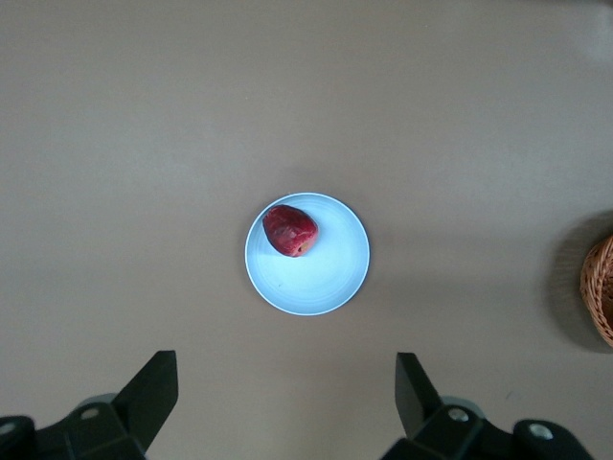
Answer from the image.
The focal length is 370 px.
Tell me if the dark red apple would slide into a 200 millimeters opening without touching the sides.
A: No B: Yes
B: Yes
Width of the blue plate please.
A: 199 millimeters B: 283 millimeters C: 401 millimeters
A: 199 millimeters
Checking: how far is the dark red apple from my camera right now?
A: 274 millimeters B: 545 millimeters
B: 545 millimeters
